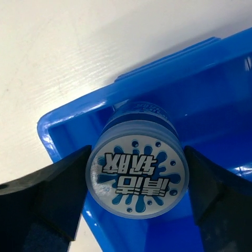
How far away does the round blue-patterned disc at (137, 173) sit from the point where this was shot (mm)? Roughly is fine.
124

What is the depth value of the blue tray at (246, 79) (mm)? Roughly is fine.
183

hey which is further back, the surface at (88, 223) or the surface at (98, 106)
surface at (88, 223)

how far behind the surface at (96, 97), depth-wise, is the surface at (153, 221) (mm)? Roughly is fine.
116

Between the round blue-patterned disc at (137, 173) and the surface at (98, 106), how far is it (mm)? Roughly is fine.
49

